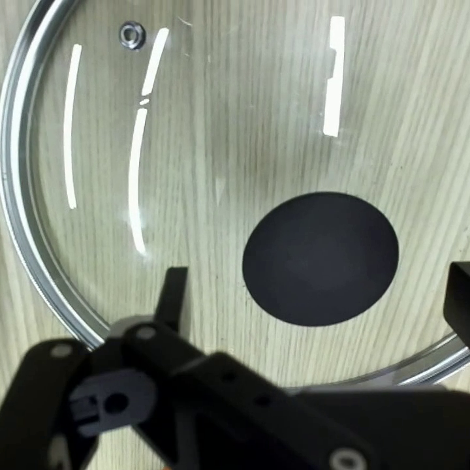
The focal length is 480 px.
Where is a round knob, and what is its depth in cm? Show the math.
Position in the image: (320, 247)
Opposite edges: (242, 259), (399, 259)
Apparent size = 399 - 242 = 157 px
Real size ~ 5.8 cm
Depth = focal length * real size / apparent size = 480 * 5.8 / 157 = 17.7 cm
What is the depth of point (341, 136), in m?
0.223
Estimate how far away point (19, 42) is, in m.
0.192
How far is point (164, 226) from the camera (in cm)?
24.4
